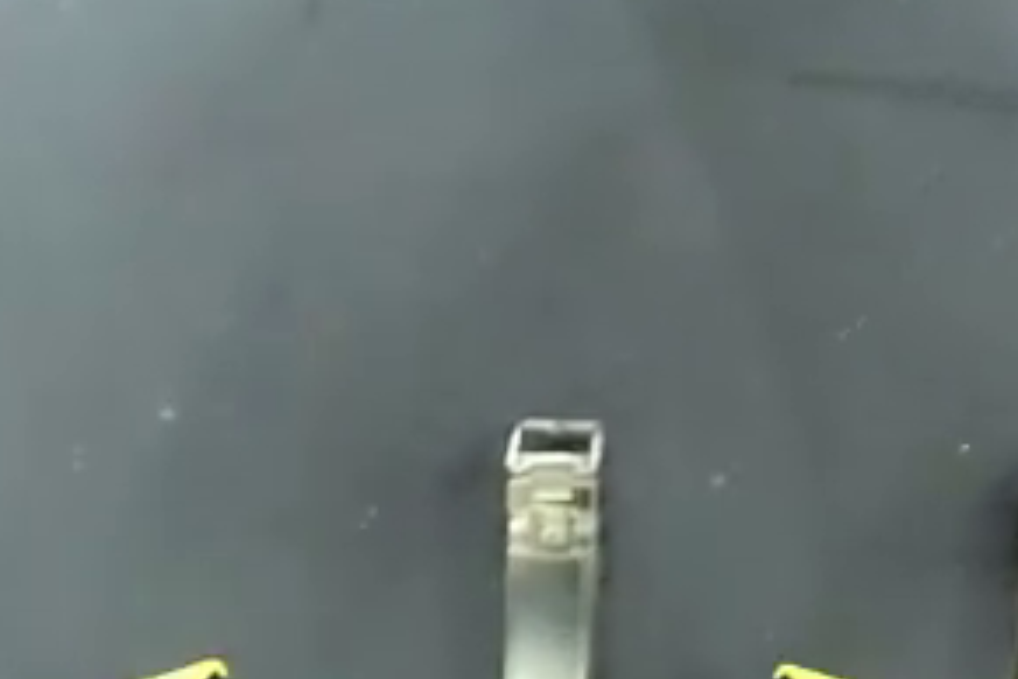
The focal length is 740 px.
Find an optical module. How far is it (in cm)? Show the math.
Location: (547, 596)
Endpoints: (504, 598), (595, 601)
Span in pixels = √((595 - 504)² + (601 - 598)²) = 91 px
Real span ≈ 1.5 cm
Depth = focal length · real span / span in pixels = 740 · 1.5 / 91 = 12.2 cm
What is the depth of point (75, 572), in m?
0.145
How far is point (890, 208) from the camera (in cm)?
11.7
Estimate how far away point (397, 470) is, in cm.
13.2
